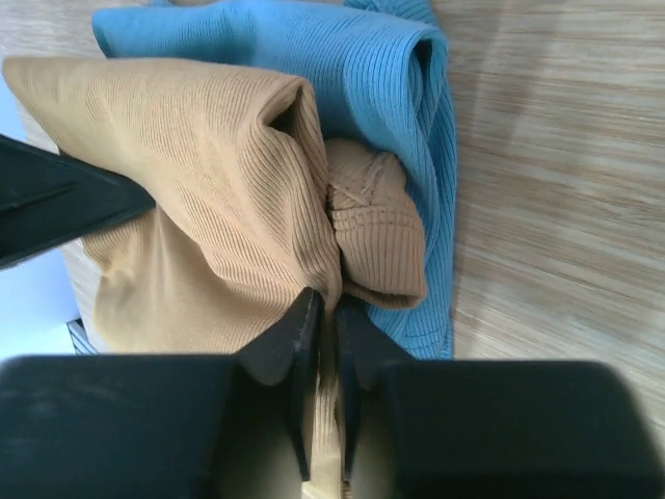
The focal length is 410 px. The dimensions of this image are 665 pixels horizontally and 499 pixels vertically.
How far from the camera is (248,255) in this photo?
15.3 cm

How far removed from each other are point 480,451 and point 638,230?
11.0 cm

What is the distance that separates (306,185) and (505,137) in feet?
0.21

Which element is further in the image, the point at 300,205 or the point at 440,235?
the point at 440,235

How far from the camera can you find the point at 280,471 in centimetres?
6.9

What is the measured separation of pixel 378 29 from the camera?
0.356ft

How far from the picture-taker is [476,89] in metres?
0.12

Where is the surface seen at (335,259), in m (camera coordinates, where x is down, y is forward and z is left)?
(0.003, 0.119, 0.000)

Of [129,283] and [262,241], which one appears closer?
[262,241]

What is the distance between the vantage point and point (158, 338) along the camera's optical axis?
0.669 ft

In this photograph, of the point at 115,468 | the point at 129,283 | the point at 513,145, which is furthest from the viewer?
the point at 129,283

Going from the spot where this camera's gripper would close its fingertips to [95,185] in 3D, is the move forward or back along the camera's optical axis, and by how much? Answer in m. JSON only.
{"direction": "forward", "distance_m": 0.050}

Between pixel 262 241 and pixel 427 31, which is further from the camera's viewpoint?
pixel 262 241

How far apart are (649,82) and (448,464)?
11.3 centimetres

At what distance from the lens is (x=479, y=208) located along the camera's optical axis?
5.43 inches

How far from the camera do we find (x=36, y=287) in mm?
558

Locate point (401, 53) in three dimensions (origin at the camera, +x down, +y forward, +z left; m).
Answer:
(-0.049, 0.101, -0.017)

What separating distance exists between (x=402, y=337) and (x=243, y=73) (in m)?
0.10

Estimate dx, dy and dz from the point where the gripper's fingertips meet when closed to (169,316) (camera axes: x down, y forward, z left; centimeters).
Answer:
(1.4, 4.5, 7.6)

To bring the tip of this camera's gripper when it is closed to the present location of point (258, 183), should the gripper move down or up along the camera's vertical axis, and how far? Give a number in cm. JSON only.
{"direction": "up", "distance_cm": 3.7}

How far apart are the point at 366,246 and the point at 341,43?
0.191 ft

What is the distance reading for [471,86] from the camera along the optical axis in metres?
0.13

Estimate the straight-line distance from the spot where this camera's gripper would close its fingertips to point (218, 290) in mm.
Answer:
53

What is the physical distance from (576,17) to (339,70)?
62mm

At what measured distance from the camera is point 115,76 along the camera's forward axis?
0.15 meters

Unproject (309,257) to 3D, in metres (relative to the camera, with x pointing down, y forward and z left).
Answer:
(0.002, 0.118, 0.007)

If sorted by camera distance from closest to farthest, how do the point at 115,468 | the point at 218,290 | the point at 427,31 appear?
the point at 115,468 → the point at 427,31 → the point at 218,290
